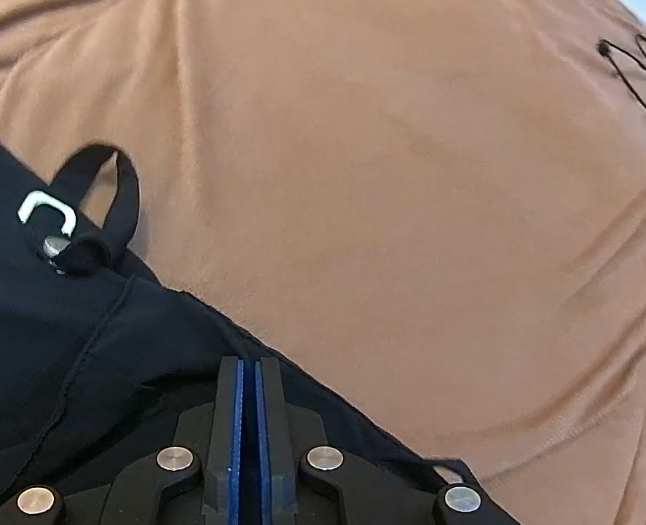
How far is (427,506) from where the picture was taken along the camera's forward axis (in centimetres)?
7.5

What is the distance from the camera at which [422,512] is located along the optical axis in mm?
73

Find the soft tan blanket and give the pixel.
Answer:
(361,116)

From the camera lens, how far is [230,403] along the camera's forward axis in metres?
0.097

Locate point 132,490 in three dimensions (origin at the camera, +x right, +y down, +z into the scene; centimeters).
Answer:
(-3.1, 4.0, 6.7)

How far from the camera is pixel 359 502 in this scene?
0.071m

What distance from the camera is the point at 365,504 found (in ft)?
0.229

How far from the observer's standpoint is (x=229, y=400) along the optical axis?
0.099 m

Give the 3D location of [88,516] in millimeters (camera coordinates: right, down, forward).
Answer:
(-38, 44, 63)

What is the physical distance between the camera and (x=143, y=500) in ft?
0.212

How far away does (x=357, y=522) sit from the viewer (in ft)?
0.215
